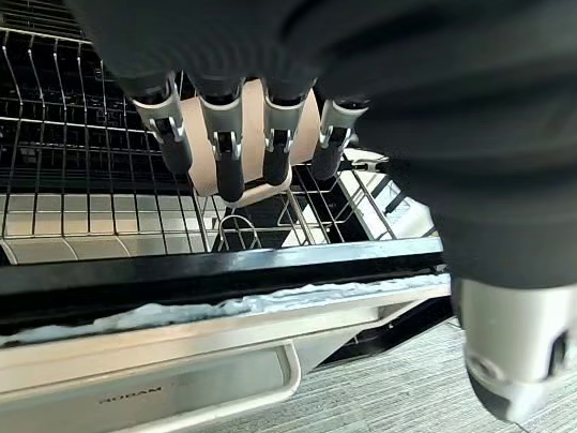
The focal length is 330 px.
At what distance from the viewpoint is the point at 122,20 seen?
0.202 feet

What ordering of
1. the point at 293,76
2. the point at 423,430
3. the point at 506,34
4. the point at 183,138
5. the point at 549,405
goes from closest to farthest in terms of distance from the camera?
the point at 506,34 < the point at 293,76 < the point at 183,138 < the point at 423,430 < the point at 549,405

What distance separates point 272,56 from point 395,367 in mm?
848

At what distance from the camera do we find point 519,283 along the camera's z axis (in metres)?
0.066

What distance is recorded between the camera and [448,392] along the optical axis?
76.7cm

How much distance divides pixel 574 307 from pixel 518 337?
12 millimetres

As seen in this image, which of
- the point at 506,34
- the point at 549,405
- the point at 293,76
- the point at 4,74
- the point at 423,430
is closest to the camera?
the point at 506,34

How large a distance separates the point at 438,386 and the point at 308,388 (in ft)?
1.068

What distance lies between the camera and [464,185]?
0.062m

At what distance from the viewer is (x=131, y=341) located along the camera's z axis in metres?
0.082

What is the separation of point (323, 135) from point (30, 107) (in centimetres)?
39.6

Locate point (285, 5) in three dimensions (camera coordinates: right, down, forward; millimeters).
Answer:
(-1, -32, 56)

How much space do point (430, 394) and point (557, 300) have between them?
0.838 metres

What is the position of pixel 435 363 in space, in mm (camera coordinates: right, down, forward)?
(363, 366, 811)

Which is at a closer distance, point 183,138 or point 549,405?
point 183,138

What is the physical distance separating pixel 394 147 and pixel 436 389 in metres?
0.877

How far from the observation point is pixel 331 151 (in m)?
0.165

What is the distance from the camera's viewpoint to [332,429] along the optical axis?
64.1 centimetres

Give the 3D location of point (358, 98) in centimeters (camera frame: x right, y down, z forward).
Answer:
(1.3, -2.2, 6.7)

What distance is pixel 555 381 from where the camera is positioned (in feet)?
0.249

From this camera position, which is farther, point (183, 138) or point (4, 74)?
point (4, 74)

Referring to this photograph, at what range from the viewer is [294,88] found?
12.1cm

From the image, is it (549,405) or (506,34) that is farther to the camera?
(549,405)
